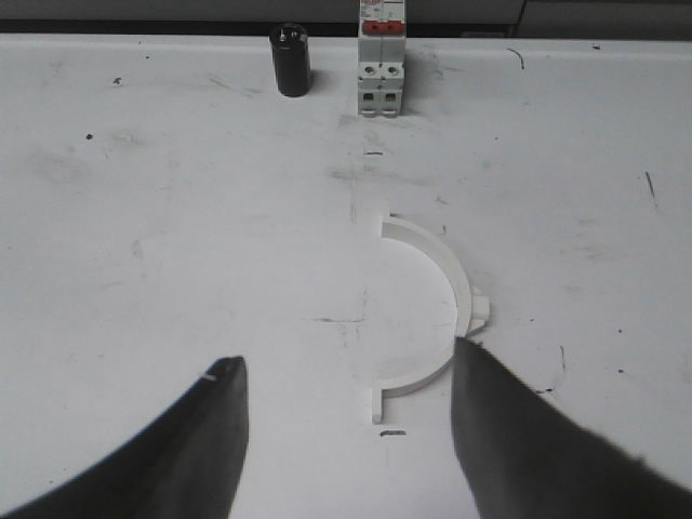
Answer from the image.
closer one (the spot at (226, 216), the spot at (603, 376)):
The spot at (603, 376)
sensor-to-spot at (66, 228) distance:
39.5 cm
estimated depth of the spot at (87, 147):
43.4 cm
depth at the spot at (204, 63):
48.0 cm
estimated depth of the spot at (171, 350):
34.8 cm
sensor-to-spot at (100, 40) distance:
49.7 cm
